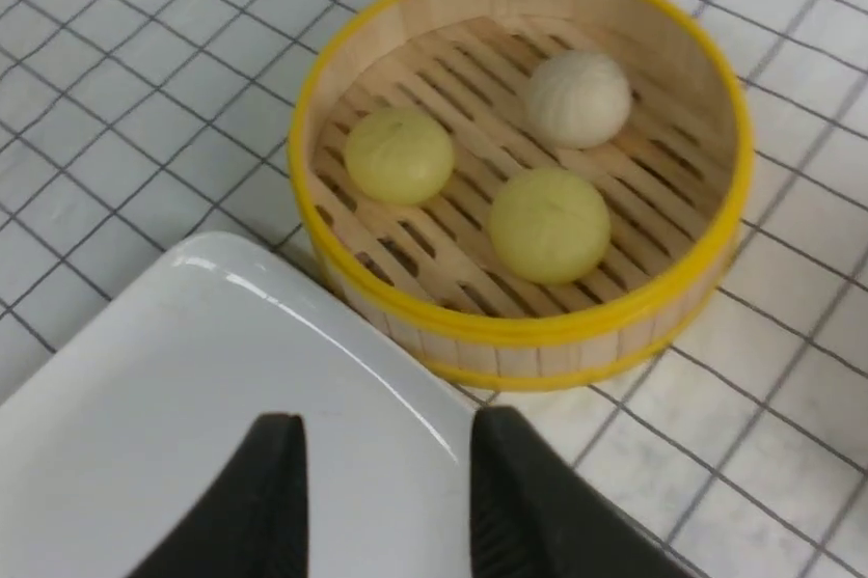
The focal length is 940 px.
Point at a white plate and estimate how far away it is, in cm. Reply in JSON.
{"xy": [224, 342], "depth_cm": 49.7}
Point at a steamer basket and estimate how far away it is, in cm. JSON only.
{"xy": [440, 52], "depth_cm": 54.8}
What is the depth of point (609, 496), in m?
0.427
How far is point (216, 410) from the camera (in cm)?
47.8
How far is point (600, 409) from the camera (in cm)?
45.1
